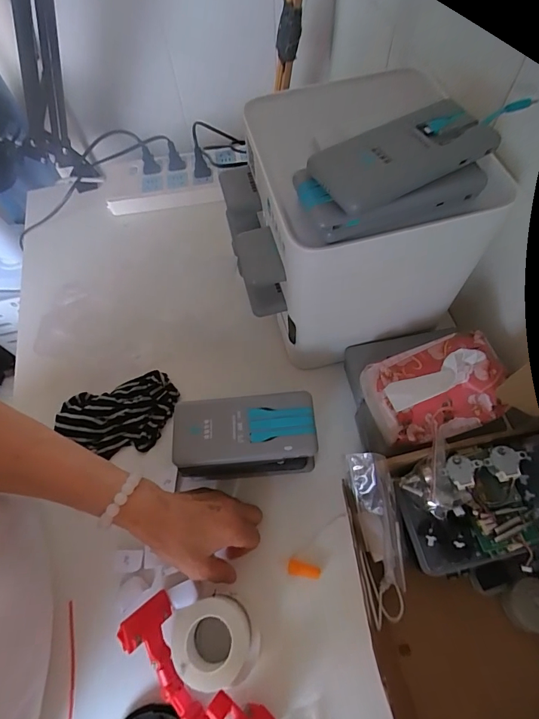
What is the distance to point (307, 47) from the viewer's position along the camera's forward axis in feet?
2.305

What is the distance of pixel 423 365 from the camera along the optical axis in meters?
0.429

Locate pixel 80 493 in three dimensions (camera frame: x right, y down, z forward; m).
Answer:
(-0.152, 0.108, 0.313)

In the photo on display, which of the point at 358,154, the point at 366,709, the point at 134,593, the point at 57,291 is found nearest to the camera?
the point at 358,154

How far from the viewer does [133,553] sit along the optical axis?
1.344 feet

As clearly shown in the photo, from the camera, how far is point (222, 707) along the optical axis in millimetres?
336

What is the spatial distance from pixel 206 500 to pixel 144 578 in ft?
0.394

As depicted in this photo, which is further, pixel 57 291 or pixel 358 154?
pixel 57 291

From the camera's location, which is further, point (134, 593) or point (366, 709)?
point (134, 593)

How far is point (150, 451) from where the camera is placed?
471 mm

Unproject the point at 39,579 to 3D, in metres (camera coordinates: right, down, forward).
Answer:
(-0.202, 0.193, 0.340)

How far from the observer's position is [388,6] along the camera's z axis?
1.803 feet

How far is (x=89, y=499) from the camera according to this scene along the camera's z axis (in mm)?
316

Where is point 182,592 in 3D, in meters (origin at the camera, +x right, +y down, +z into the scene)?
(-0.089, 0.238, 0.396)

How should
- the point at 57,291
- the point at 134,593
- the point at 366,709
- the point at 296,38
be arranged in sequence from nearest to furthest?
the point at 366,709, the point at 134,593, the point at 57,291, the point at 296,38

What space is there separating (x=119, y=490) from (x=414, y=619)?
0.309 m

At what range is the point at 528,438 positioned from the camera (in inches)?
14.57

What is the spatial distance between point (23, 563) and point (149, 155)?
605 millimetres

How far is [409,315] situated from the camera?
45.4 cm

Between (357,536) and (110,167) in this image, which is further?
(110,167)

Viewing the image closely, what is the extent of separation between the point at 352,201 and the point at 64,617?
0.482m

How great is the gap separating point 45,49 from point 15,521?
63.9 centimetres

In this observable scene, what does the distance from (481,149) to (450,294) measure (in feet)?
0.536
